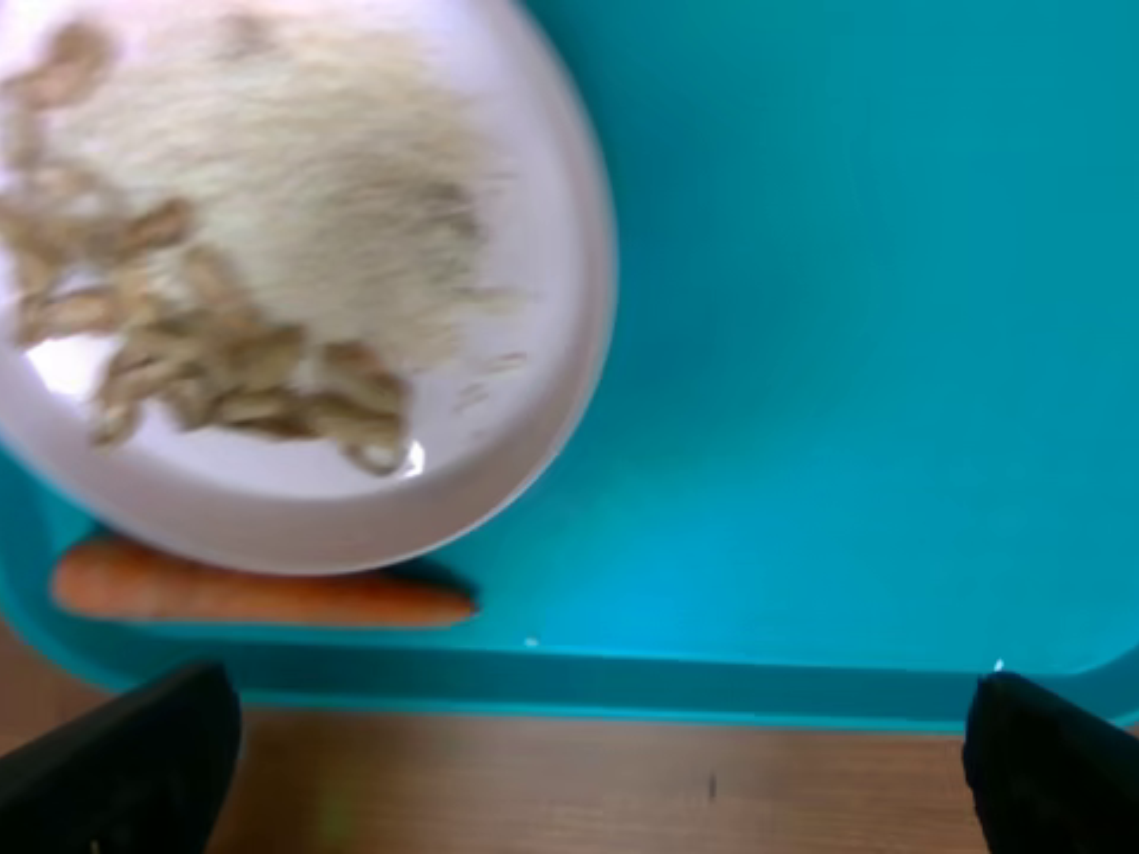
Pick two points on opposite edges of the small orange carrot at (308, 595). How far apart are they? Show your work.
Physical size ~ 12.7 cm
Endpoints: (56, 573), (474, 611)
Apparent size = sqrt((474 - 56)**2 + (611 - 573)**2) = 420 px
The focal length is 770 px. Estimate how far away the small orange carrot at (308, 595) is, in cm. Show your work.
Depth = focal length * physical size / apparent size = 770 * 12.7 / 420 = 23.3 cm
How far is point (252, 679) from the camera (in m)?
0.267
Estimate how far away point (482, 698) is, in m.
0.269
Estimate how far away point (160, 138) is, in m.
0.193
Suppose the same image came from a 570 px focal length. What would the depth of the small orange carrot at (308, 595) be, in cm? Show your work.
Depth = focal length * physical size / apparent size = 570 * 12.7 / 420 = 17.2 cm
